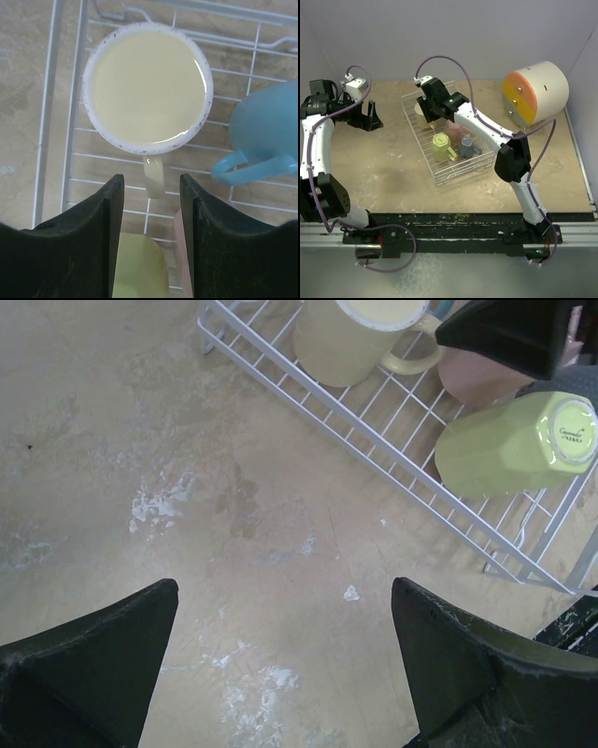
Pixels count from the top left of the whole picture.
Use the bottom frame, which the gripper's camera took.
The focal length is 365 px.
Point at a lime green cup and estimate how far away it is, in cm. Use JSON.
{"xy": [514, 441], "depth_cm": 27.3}
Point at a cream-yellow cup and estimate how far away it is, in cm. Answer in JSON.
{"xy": [351, 337], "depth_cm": 25.8}
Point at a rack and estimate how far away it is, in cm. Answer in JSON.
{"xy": [373, 458], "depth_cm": 39.4}
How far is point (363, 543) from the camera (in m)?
0.39
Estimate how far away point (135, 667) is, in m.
0.11
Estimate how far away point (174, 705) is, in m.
0.34
